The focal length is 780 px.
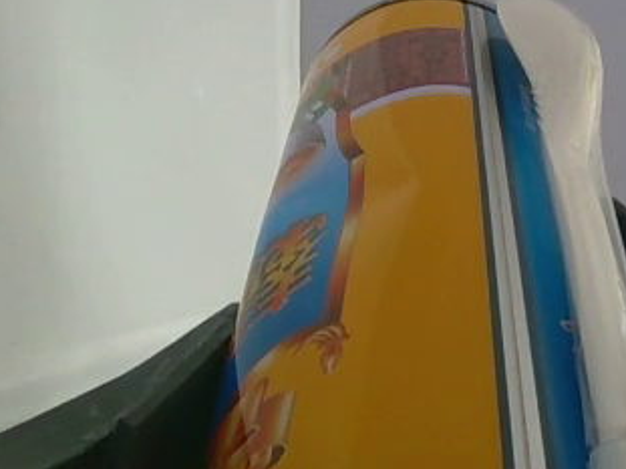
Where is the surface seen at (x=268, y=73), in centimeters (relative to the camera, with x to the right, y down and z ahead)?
(-2.1, -8.0, 39.4)

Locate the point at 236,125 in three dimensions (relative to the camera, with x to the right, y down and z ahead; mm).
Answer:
(-34, -50, 371)

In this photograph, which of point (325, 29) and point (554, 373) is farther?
point (325, 29)

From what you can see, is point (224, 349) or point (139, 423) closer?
point (139, 423)

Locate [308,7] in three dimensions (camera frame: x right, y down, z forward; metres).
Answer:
(-0.003, -0.264, 0.912)

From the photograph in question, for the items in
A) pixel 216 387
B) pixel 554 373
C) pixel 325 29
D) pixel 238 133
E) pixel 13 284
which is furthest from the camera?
pixel 325 29

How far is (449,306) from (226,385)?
32 mm

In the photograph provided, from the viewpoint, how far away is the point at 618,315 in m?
0.087

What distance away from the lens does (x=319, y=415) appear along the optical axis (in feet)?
0.273

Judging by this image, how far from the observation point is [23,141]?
10.32 inches

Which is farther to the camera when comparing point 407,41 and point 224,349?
point 407,41

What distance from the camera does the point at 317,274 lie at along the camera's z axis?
3.93 inches

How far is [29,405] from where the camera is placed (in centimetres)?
26.9

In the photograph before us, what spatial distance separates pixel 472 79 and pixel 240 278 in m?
0.266

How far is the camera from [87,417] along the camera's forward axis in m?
0.091

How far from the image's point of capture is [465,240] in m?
0.096

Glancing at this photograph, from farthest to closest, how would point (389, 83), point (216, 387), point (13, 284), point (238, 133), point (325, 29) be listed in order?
1. point (325, 29)
2. point (238, 133)
3. point (13, 284)
4. point (389, 83)
5. point (216, 387)

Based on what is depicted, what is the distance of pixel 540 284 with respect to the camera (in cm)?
9.1

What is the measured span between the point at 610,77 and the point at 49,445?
78.8 centimetres

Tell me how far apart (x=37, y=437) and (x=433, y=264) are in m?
0.046

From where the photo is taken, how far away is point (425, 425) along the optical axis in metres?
0.078

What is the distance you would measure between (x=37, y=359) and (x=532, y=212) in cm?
21.1

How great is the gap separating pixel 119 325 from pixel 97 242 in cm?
3.3
